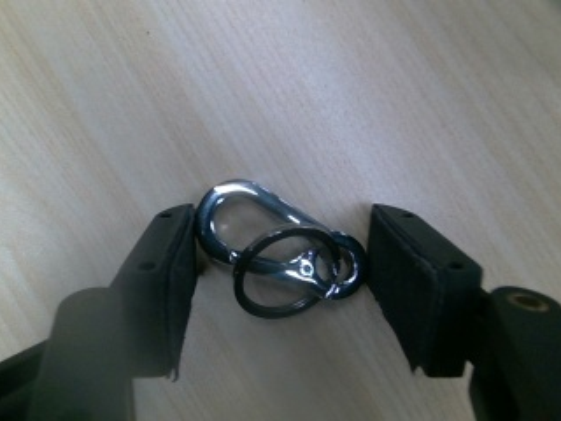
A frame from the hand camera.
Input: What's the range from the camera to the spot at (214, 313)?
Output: 11.0 cm.
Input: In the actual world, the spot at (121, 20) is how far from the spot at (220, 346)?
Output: 9.7 cm.
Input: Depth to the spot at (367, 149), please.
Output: 11.0 cm.
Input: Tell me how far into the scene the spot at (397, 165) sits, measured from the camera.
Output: 11.1 cm.
